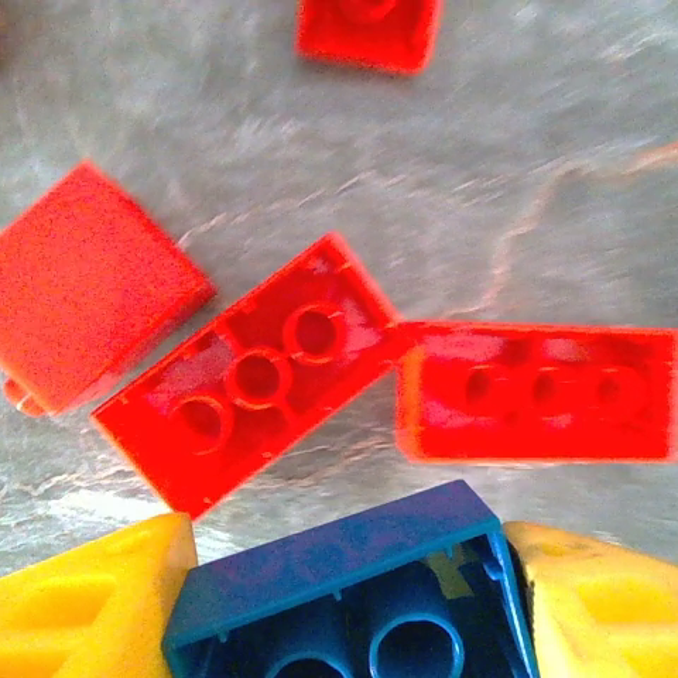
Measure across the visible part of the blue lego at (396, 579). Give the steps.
True size: about 4.1 cm
Edge pixels: (187, 579), (516, 579)
Size in the image = 516 - 187 = 329 px
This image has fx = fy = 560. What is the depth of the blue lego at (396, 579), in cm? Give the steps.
Depth = focal length * true size / size in the image = 560 * 4.1 / 329 = 7.0 cm
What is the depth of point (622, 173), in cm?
15.1
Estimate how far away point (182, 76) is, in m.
0.14
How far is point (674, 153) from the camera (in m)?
0.15
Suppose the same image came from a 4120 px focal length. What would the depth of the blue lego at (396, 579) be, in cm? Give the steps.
Depth = focal length * true size / size in the image = 4120 * 4.1 / 329 = 51.3 cm
